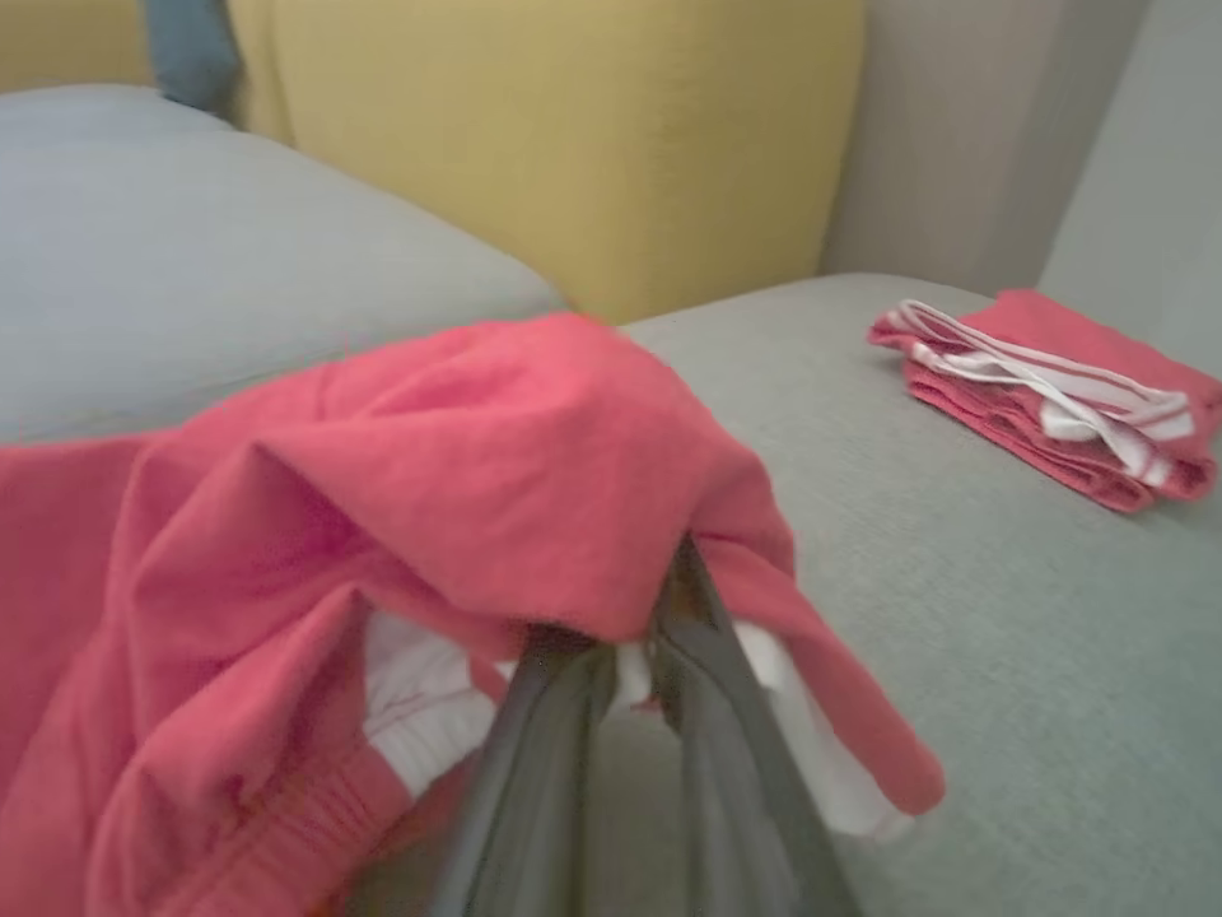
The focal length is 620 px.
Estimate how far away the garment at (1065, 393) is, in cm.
31.4
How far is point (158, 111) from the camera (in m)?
1.351
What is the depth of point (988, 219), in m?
0.649
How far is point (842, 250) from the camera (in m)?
0.769
